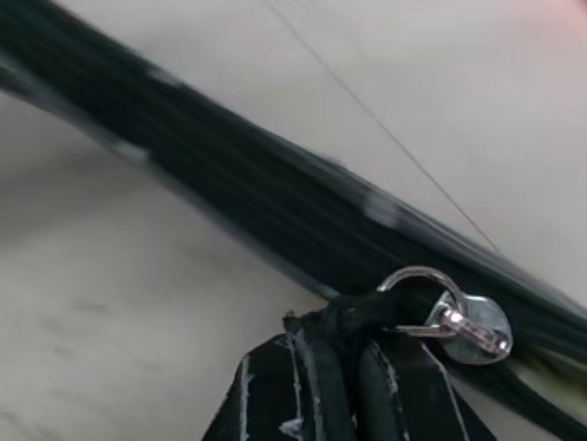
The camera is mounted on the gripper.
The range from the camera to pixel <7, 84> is 14.6 centimetres.
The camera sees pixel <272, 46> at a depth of 28.2 centimetres.
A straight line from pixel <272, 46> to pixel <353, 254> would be 19.4 centimetres long.
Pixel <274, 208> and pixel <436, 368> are 4.0 centimetres apart.
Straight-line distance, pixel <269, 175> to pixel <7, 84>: 7.4 centimetres.
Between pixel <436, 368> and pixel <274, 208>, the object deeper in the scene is pixel <274, 208>.
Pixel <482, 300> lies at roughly 9.9 centimetres from the camera.
